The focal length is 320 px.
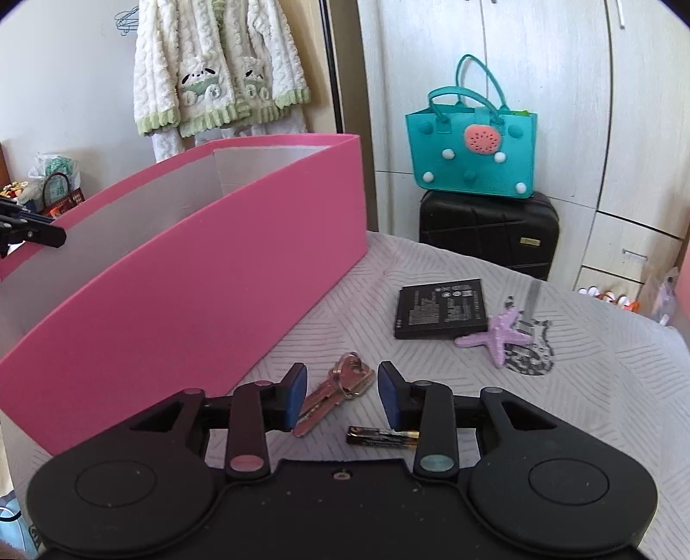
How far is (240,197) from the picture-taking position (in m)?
0.153

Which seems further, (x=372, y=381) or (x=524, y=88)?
(x=524, y=88)

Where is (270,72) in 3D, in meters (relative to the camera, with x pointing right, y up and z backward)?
(-0.230, 0.746, -0.850)

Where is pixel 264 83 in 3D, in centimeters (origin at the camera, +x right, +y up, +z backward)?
(-24.8, 70.3, -85.9)

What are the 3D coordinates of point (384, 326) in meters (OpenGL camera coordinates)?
(0.031, -0.019, -0.221)

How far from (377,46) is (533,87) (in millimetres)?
446

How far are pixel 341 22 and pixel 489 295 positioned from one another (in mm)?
1145

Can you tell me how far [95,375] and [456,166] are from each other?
0.757 meters

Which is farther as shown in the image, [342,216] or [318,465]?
[342,216]

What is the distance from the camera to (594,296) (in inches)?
31.09

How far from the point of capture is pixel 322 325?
23.0 centimetres

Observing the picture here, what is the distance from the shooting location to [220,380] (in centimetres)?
17.9

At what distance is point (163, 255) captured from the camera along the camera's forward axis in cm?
12.4

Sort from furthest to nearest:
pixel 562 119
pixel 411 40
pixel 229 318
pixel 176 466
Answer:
pixel 411 40, pixel 562 119, pixel 229 318, pixel 176 466

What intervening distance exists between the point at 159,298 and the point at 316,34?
1147 mm

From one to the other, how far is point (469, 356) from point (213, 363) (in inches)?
6.15

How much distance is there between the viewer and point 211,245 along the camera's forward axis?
0.145m

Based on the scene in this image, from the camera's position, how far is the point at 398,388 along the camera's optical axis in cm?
9.9

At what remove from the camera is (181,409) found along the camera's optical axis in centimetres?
8.2

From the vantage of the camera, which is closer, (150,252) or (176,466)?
(176,466)

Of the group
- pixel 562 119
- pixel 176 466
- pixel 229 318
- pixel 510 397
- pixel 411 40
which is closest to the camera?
pixel 176 466

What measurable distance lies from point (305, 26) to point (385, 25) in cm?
35.0

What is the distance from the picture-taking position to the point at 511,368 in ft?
0.584
